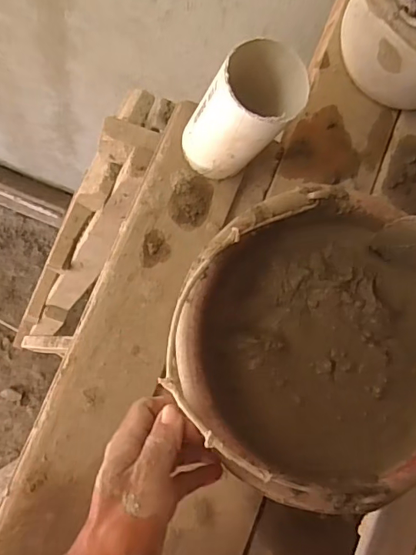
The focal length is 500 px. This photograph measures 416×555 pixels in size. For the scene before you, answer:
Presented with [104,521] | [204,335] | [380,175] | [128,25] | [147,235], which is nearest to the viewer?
[104,521]

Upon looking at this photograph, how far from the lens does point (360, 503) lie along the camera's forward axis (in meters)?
0.368

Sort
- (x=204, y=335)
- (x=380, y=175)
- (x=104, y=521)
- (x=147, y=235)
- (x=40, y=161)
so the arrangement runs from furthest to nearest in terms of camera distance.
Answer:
(x=40, y=161) → (x=380, y=175) → (x=147, y=235) → (x=204, y=335) → (x=104, y=521)

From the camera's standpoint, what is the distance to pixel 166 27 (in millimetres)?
1122

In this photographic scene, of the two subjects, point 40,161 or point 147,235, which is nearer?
point 147,235

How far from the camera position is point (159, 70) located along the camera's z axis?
1284 mm

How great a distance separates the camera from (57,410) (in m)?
0.475

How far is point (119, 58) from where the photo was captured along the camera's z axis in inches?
51.37

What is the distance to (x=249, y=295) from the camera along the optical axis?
0.423m

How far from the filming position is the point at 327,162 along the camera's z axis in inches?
23.44

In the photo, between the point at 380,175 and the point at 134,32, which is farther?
the point at 134,32

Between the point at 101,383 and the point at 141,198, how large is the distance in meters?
0.200

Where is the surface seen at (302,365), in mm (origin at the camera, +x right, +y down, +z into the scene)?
(79, 74, 414)

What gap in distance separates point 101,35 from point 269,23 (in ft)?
1.507

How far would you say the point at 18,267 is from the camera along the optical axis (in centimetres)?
246.8

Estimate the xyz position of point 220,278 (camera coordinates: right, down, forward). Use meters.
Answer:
(0.010, 0.001, 0.426)

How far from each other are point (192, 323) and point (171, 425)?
0.248ft

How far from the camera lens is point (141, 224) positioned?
52.6 centimetres

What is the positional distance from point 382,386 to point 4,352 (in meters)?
2.281

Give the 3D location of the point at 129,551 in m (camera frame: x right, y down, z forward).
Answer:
(-0.046, 0.163, 0.282)

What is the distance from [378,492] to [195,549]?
21.9 cm

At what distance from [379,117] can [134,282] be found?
364 millimetres

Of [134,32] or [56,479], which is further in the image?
[134,32]
